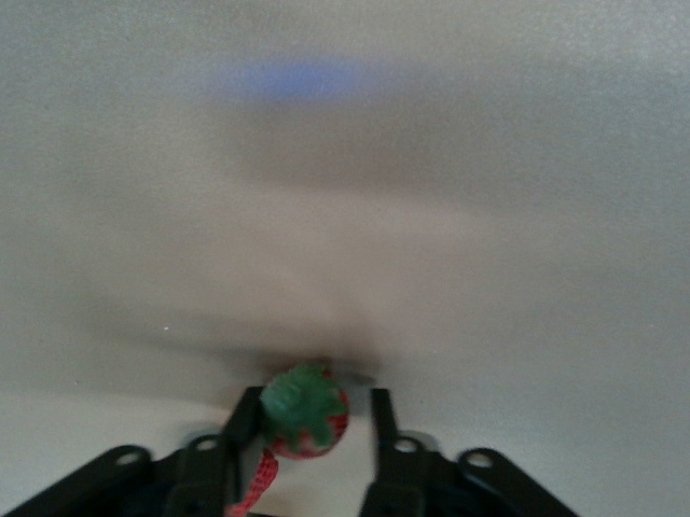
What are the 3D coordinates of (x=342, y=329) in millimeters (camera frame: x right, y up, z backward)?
(-2, -24, -146)

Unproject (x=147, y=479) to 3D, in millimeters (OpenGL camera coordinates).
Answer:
(-53, -58, -108)

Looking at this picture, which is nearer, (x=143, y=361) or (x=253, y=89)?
(x=253, y=89)

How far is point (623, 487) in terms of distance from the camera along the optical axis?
0.184 meters

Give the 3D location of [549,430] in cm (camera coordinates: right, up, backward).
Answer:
(8.2, -6.9, -16.8)

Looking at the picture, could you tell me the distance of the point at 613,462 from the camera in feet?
0.579

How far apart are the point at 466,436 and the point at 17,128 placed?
18.7cm

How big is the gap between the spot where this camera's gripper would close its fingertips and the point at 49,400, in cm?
11.0

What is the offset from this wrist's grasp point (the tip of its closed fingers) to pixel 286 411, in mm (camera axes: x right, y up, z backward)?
(-9, 11, 30)

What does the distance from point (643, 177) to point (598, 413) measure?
9.6cm

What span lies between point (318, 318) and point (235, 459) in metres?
0.050

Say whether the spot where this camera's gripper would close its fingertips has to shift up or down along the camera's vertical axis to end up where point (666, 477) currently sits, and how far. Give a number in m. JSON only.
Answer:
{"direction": "down", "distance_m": 0.035}

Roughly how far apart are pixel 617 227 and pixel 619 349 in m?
0.050

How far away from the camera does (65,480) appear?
3.94 inches

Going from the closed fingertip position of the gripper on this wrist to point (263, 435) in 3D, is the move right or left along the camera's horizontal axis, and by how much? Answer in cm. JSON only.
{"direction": "left", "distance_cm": 1.8}

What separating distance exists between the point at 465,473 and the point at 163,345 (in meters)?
0.110

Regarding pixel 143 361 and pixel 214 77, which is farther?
pixel 143 361

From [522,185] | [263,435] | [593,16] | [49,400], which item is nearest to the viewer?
[593,16]

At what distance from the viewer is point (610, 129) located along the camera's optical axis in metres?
0.113

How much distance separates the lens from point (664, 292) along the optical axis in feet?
0.448

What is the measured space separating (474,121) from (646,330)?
9.8 cm

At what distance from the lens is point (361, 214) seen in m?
0.126

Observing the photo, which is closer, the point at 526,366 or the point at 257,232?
the point at 257,232

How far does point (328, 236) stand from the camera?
0.426 ft

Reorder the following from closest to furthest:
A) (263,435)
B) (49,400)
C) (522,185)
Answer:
(522,185) < (263,435) < (49,400)

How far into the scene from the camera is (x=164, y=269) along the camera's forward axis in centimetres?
13.7

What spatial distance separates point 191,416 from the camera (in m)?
0.169
